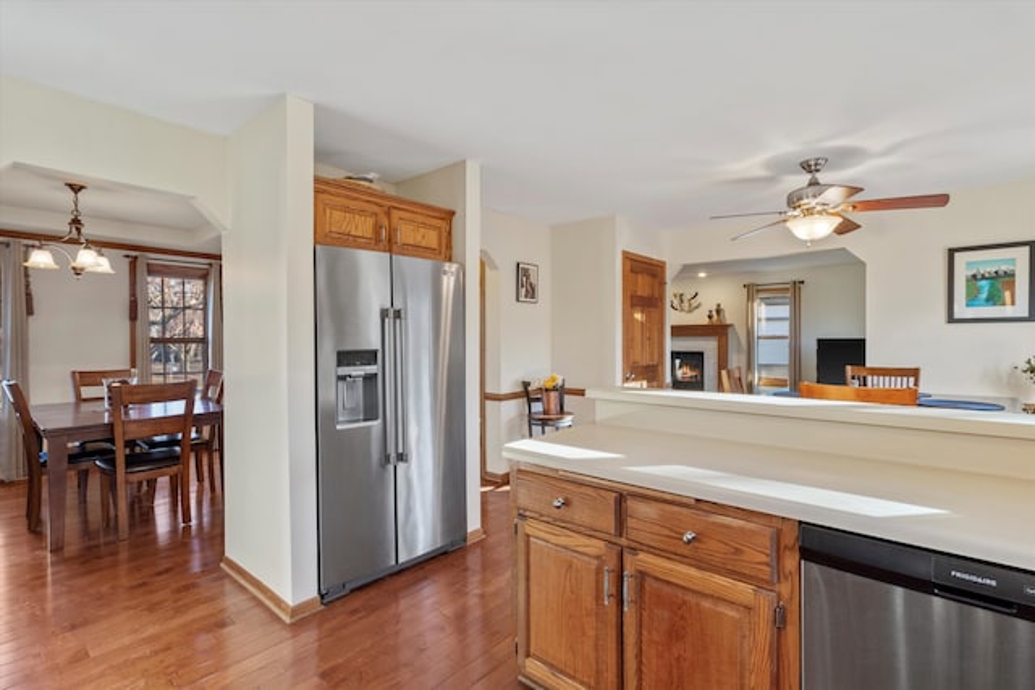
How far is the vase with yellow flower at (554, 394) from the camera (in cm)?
448.4
